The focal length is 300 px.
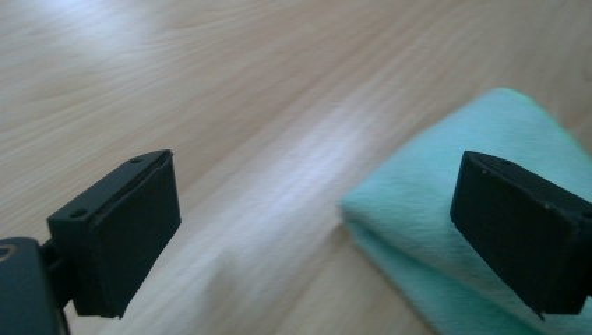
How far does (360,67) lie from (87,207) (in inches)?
7.01

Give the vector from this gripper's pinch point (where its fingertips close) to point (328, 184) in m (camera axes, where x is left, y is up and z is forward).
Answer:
(-0.007, -0.007, 0.045)

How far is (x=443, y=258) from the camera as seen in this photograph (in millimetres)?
118

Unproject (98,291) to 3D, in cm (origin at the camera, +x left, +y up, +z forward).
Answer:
(4.3, -2.7, 6.5)

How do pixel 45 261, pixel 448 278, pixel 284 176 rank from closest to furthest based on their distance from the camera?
pixel 45 261 → pixel 448 278 → pixel 284 176

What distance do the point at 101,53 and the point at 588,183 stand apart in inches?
10.61

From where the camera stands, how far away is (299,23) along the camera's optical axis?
0.716ft

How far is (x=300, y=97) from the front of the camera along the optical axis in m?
0.184

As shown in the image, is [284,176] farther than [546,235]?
Yes

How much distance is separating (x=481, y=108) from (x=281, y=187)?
0.112m

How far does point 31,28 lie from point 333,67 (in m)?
0.200

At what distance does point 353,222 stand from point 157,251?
0.087 meters

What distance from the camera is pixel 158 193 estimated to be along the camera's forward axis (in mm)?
86

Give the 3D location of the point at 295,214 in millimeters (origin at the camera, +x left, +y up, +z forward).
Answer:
(0, -23, 148)

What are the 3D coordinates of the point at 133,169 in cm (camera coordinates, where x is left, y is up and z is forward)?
(4.4, 0.0, 8.2)

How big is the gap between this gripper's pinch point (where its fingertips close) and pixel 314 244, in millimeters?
45

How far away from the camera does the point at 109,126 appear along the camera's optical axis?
0.543ft

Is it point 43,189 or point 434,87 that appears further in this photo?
point 434,87

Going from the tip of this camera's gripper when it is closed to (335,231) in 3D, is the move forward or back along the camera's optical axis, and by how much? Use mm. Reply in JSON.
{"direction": "forward", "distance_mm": 34}

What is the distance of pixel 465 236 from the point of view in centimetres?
9.4

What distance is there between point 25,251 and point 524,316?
0.441ft

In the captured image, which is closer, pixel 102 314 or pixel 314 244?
pixel 102 314

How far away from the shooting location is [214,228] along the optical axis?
142mm

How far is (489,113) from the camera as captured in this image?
0.505ft

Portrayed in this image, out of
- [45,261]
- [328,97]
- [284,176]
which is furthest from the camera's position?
[328,97]

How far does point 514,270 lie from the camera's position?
75 mm

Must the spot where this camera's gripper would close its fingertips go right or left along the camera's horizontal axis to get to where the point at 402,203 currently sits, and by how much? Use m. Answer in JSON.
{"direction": "right", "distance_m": 0.036}
